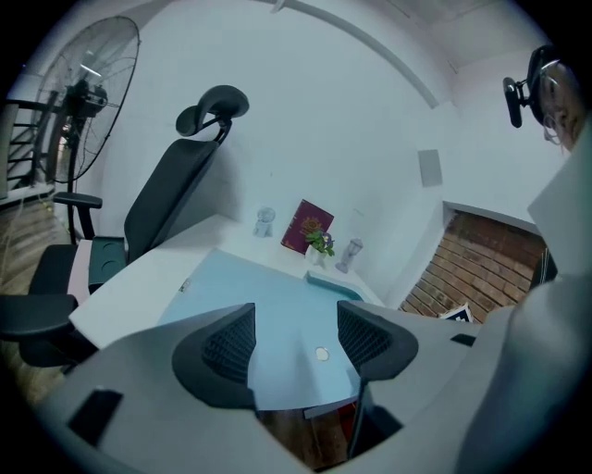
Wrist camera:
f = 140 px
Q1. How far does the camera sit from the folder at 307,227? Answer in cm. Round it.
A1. 60

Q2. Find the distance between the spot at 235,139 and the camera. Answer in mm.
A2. 494

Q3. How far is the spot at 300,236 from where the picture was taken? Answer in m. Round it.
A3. 0.61

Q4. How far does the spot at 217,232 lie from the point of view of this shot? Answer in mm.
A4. 424

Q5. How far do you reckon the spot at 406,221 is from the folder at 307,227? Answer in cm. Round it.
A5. 66

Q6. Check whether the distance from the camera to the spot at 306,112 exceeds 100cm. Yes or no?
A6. No.

